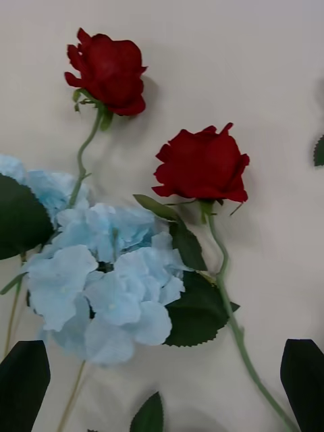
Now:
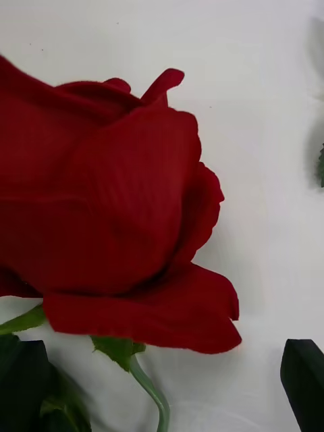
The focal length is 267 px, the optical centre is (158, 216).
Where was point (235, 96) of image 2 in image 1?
[270, 123]
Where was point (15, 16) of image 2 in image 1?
[174, 99]
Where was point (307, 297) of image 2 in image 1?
[303, 220]
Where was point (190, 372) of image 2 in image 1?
[239, 247]
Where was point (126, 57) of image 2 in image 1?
[219, 110]
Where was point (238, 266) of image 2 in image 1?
[266, 202]
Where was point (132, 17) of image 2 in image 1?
[222, 92]
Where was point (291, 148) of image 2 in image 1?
[300, 146]
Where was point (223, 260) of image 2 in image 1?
[258, 199]
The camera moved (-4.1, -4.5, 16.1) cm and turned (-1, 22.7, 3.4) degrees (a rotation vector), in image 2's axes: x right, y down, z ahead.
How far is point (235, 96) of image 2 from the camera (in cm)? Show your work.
In image 1: (270, 123)
Lens distortion: small
With the camera's turn undone = (270, 123) rotated by (1, -22.7, -3.4) degrees = (153, 122)
Parallax in x = 153 - 235 = -82 px
Pixels from centre = 153 - 158 = -5 px
Depth = (focal length * move right - pixels from centre * move ahead) / parallax = (267 * (-4.1) - (-5) * 16.1) / (-82) = (-1094.7 - (-80.5)) / (-82) = -1014.2 / (-82) = 12.4 cm
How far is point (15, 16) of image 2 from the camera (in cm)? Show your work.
In image 1: (174, 99)
Lens distortion: too large to triangulate
Depth: about 11.9 cm
